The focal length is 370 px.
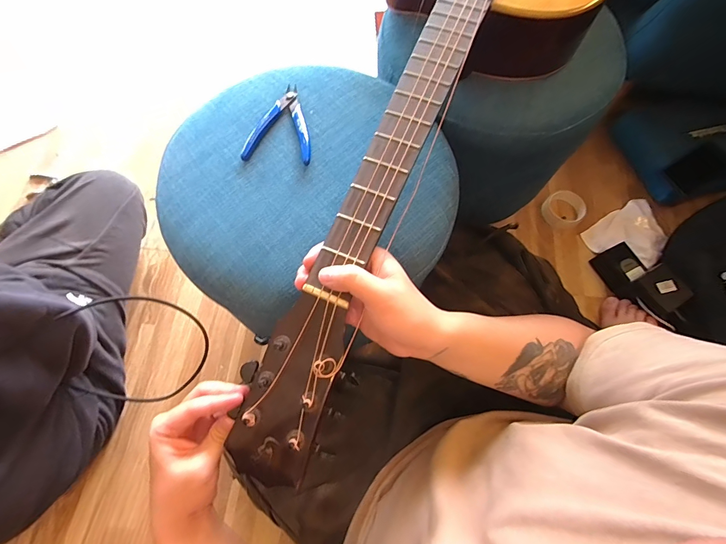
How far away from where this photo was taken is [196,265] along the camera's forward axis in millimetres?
390

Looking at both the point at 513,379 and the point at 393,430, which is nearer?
the point at 513,379

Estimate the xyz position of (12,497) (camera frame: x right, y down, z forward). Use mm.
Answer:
(-418, 269, 437)

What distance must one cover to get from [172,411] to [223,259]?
0.506 ft

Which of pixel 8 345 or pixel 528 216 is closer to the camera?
pixel 8 345

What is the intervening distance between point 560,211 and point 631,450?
66.7 centimetres

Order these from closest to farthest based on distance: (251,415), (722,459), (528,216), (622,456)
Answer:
(722,459)
(622,456)
(251,415)
(528,216)

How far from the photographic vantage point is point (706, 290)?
2.043ft

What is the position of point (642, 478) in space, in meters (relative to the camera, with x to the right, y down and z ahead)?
(0.181, 0.133, 0.236)

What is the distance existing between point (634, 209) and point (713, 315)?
288mm

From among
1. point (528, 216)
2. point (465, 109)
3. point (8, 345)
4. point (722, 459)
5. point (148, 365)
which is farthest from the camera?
point (528, 216)

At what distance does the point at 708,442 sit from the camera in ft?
0.747

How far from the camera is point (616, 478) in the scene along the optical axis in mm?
248

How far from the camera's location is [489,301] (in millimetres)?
546

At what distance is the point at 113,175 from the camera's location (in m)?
0.701

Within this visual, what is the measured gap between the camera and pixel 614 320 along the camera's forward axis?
2.277 ft

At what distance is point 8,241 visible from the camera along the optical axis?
61.5 centimetres

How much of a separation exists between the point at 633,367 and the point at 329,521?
41.4cm

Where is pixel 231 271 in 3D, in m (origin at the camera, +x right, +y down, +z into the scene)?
(-0.138, -0.001, 0.382)

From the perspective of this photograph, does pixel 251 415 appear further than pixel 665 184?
No

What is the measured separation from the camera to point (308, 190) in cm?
40.8

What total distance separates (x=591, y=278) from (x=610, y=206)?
0.585ft

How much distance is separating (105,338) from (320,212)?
1.628ft
